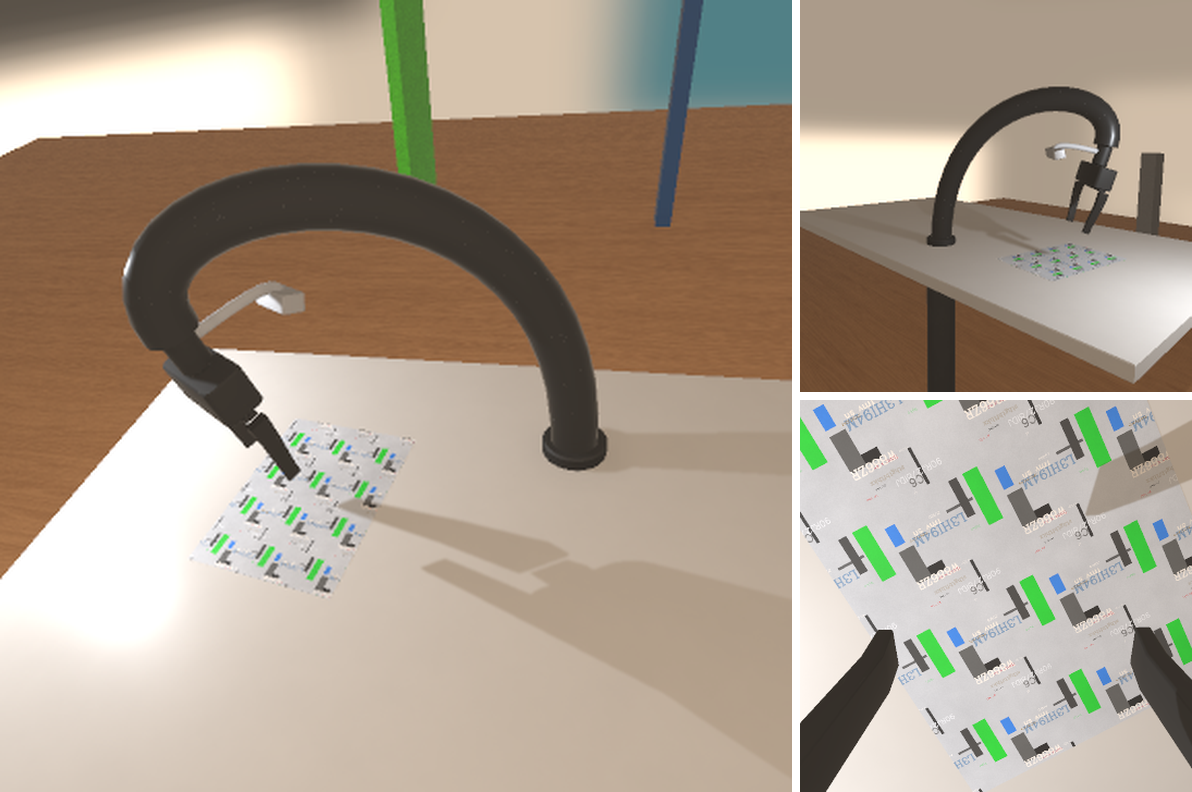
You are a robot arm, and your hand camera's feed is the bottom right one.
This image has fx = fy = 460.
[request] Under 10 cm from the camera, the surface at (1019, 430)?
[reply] No.
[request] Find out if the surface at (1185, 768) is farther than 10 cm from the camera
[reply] Yes.
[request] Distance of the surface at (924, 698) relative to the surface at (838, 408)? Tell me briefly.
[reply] ~17.8 cm
